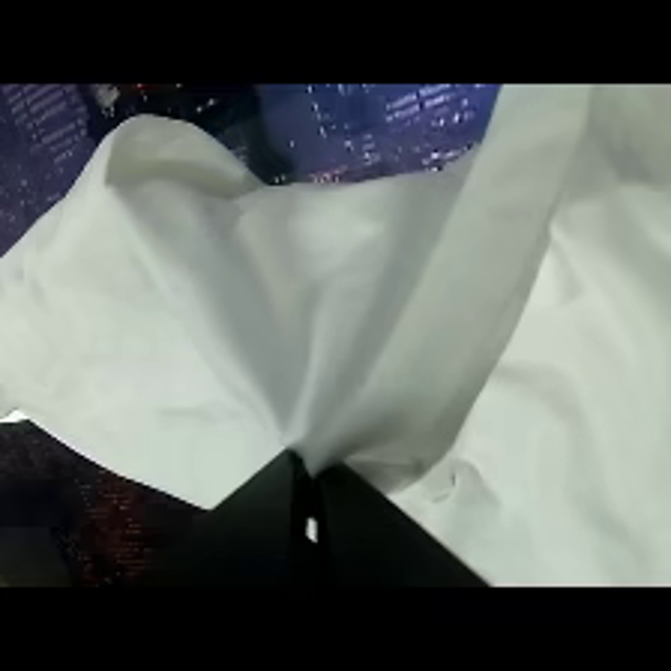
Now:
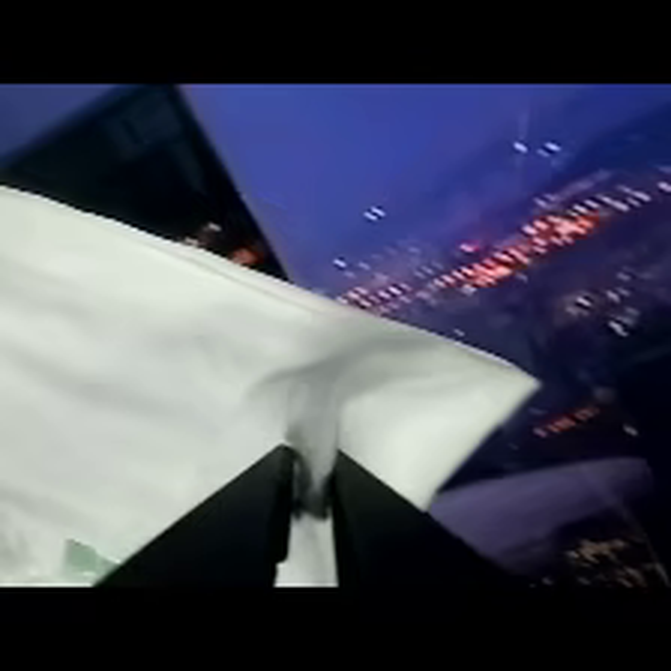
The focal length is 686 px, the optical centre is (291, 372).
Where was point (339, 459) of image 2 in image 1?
on the gripper
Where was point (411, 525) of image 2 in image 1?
on the gripper
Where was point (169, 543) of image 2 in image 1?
on the gripper
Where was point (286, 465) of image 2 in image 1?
on the gripper
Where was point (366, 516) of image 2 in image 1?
on the gripper
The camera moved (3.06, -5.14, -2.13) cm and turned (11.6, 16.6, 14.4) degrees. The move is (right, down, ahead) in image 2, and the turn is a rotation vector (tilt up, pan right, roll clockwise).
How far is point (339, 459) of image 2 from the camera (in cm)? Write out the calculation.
Same point in image 1: it moves with the camera, so can't triangulate
Depth by eye ≈ 15.5 cm
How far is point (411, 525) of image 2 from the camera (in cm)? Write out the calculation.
Same point in image 1: it moves with the camera, so can't triangulate
Depth by eye ≈ 12.0 cm
